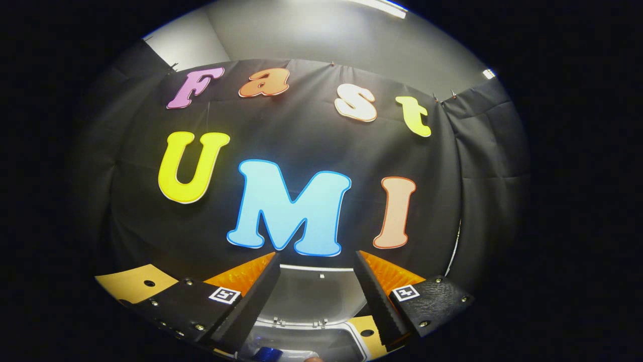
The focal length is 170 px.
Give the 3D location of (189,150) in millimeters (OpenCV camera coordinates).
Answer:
(-467, -140, 423)

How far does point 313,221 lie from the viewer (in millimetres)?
456

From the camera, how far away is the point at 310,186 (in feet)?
1.57

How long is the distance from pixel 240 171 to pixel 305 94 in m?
0.42

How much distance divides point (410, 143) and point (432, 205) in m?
0.31

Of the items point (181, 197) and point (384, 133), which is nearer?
point (181, 197)

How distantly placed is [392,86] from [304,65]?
0.47 meters

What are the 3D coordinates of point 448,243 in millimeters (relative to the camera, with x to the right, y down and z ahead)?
(586, 298, 497)

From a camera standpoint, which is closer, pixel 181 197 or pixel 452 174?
pixel 181 197

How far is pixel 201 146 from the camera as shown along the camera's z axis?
1.440 feet

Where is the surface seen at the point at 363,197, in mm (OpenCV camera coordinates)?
(143, 45, 496)

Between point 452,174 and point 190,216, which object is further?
point 452,174

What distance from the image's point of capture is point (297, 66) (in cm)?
57.5

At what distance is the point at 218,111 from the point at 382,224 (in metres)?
0.76

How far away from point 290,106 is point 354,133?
0.877 ft

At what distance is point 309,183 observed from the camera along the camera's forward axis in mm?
474

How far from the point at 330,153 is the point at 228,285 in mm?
492

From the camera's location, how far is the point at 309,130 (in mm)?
520

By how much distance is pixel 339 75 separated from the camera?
0.60 metres

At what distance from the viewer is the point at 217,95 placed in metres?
0.48

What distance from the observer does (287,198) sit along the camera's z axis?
1.518ft
